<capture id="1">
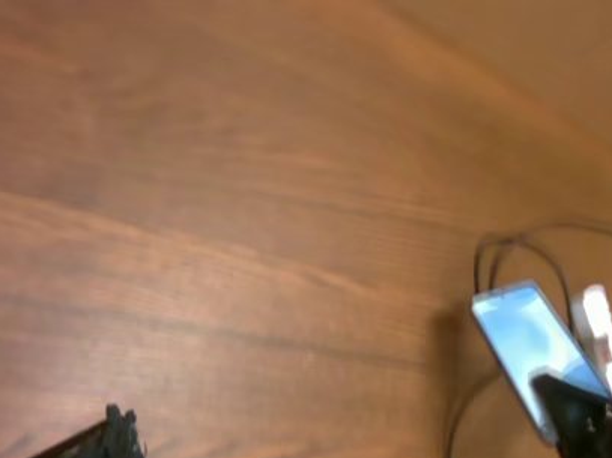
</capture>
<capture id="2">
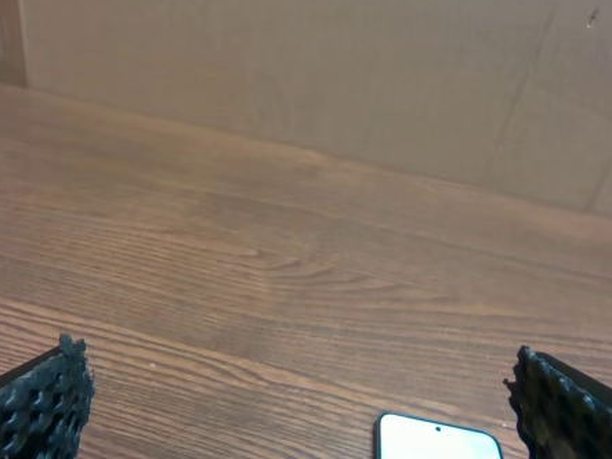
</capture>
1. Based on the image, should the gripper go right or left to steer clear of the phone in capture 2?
left
